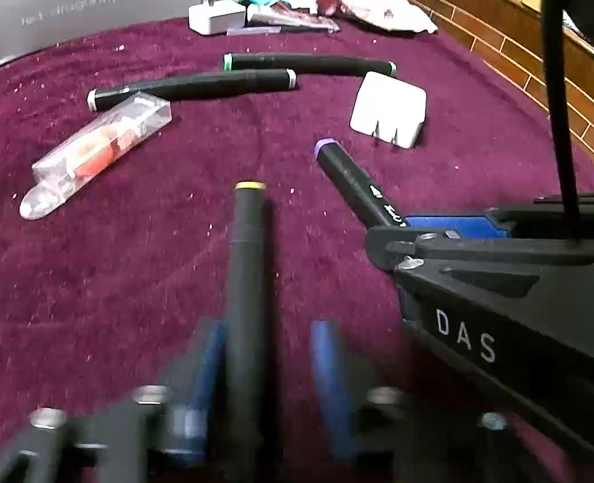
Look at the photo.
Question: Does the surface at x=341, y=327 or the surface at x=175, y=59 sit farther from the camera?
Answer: surface at x=175, y=59

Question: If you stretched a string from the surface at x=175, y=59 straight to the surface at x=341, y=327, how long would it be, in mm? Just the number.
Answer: 252

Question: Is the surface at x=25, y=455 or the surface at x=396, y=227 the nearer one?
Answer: surface at x=25, y=455

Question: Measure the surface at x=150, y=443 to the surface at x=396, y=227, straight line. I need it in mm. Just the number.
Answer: 114

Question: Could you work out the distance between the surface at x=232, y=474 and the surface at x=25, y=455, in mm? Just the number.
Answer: 57

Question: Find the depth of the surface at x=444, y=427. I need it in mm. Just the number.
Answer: 66

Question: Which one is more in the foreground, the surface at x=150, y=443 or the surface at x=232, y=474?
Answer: surface at x=150, y=443

